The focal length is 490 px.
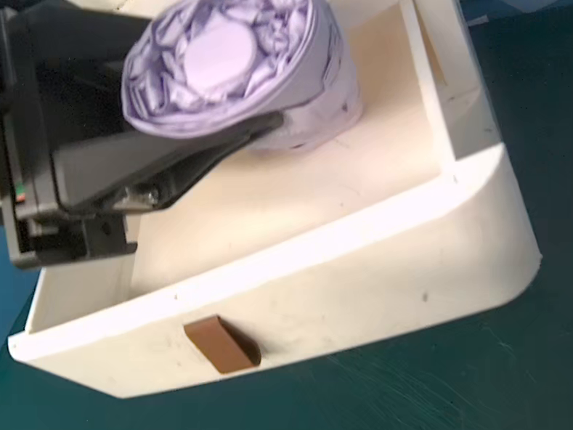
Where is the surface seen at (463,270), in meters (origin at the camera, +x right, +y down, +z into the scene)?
(0.069, 0.021, 0.199)

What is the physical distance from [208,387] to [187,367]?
0.769 ft

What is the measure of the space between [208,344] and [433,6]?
18.6 centimetres

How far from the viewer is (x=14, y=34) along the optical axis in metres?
0.174

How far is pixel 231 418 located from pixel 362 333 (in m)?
0.259

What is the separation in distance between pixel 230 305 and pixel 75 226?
0.070 meters

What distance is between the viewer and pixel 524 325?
0.358m

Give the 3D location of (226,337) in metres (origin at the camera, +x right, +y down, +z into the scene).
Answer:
(-0.028, 0.052, 0.216)

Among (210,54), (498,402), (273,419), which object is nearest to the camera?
(210,54)

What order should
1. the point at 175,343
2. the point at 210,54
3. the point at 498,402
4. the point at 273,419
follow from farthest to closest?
the point at 273,419
the point at 498,402
the point at 175,343
the point at 210,54

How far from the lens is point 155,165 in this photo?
172 mm

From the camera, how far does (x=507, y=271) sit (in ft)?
0.677

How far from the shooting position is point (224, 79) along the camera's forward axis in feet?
0.544

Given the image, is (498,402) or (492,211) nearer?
(492,211)

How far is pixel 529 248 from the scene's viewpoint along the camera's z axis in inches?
8.24

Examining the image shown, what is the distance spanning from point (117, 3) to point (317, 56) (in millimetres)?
315

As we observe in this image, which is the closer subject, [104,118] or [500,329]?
[104,118]

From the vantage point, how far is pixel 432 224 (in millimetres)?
181

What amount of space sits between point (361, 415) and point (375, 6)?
0.276 meters

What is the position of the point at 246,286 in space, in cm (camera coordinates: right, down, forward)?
(-1.7, 2.8, 20.0)

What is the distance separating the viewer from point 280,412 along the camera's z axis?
16.39 inches

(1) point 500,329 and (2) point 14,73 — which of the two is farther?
(1) point 500,329

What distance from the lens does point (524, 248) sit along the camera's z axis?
20.6 centimetres
